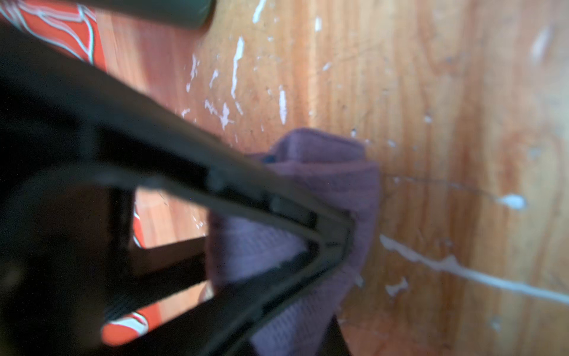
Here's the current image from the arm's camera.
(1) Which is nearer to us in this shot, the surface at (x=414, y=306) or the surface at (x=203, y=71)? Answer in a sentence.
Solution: The surface at (x=414, y=306) is closer.
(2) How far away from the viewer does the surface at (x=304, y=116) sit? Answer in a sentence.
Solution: The camera is 0.090 metres from the surface at (x=304, y=116).
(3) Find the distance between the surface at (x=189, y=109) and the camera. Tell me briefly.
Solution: Around 0.177 metres.
